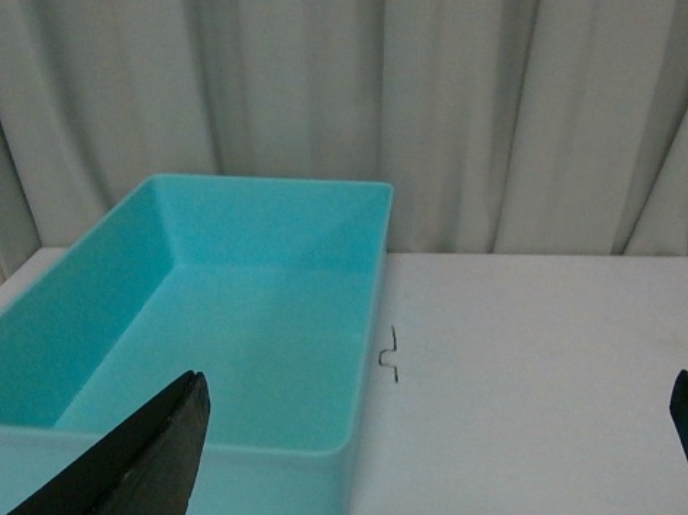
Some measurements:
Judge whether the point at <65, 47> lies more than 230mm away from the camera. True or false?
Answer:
True.
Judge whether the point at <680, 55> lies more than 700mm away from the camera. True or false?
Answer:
False.
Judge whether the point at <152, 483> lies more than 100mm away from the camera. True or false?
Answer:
False.
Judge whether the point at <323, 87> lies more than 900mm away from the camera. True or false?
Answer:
False.
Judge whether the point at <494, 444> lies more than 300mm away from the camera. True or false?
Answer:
True.
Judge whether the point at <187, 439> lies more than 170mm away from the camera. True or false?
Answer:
False.
